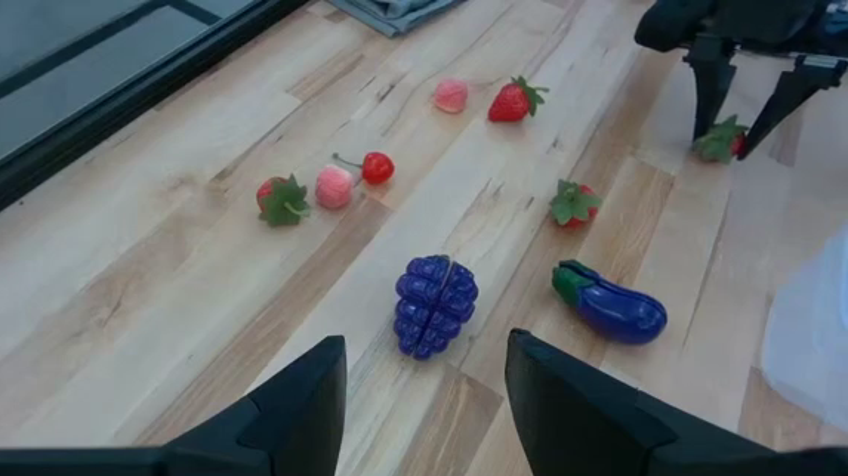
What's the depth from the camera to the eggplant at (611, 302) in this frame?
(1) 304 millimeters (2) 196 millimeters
(1)
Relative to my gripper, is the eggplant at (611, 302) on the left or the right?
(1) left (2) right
(2)
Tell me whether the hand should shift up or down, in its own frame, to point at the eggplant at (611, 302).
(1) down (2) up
(1)
